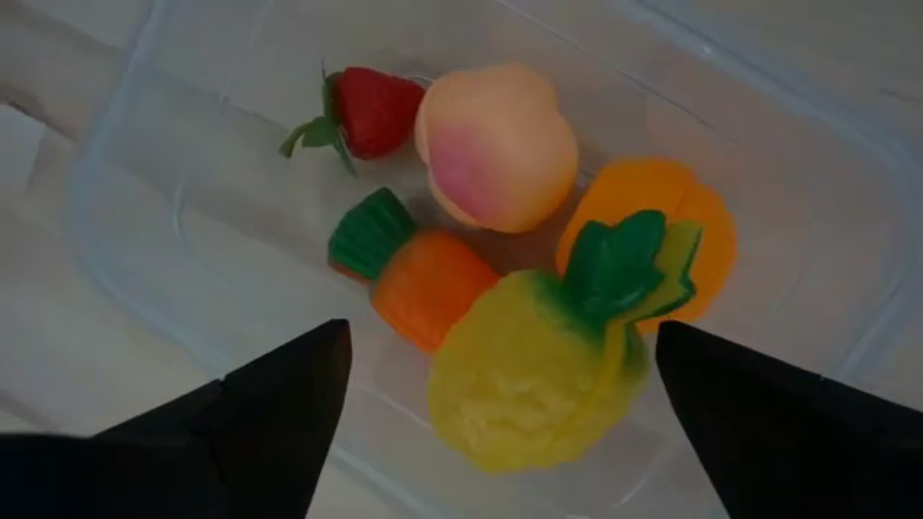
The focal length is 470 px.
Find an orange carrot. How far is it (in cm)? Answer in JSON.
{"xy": [431, 281], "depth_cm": 14.6}
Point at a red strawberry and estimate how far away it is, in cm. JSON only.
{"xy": [378, 111], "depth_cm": 15.5}
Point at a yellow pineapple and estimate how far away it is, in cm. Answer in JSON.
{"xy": [527, 382], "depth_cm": 10.8}
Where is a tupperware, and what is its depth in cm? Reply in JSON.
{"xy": [130, 188], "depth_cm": 19.9}
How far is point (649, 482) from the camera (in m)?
0.170
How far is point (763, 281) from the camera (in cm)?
16.1
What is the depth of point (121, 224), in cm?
20.0
